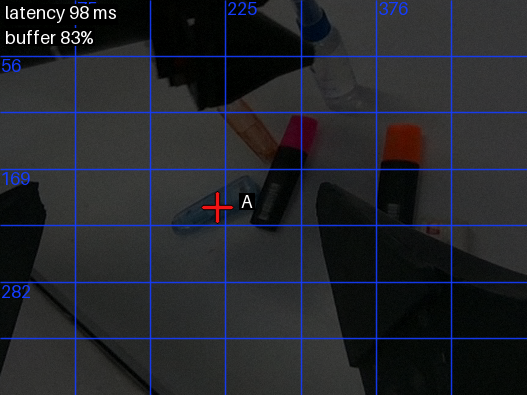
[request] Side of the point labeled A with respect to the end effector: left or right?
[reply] That's right.
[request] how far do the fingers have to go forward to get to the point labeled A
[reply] 0.137 metres from the fingertips.
